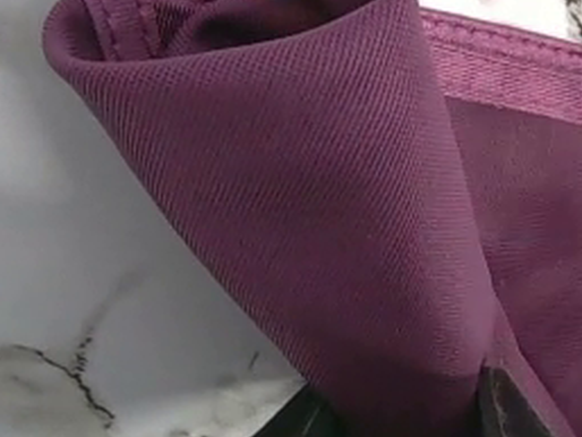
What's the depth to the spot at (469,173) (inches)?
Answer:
It's 5.9 inches away.
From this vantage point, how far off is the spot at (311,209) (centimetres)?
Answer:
Close to 11.8 centimetres.
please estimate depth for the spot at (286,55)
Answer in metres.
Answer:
That's 0.108 metres.
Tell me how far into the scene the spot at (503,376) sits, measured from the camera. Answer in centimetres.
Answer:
Approximately 13.1 centimetres.
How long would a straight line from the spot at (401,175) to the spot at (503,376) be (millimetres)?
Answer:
Approximately 37 millimetres.
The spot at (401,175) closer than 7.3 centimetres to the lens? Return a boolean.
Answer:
false
